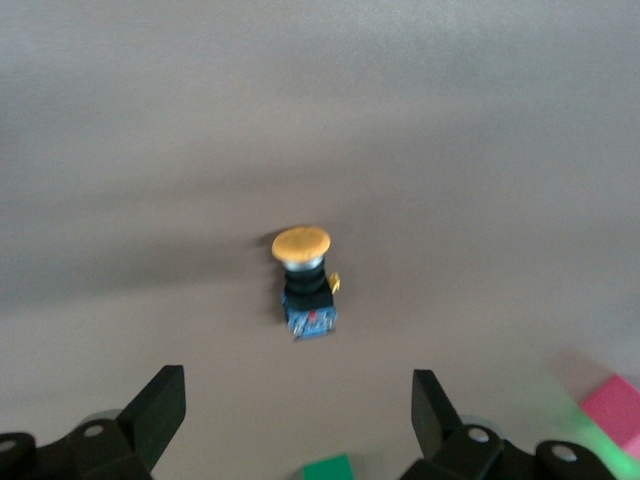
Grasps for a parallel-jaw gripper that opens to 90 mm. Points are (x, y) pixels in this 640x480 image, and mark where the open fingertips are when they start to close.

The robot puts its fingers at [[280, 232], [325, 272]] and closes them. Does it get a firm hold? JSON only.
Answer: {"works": false, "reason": "finger_hits_object"}

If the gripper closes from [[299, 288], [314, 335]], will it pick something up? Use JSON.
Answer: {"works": false, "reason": "finger_hits_object"}

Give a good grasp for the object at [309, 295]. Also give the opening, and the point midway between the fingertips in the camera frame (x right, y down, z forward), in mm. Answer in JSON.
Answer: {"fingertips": [[270, 262], [336, 244]], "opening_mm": 48, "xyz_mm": [-14, 6, 273]}

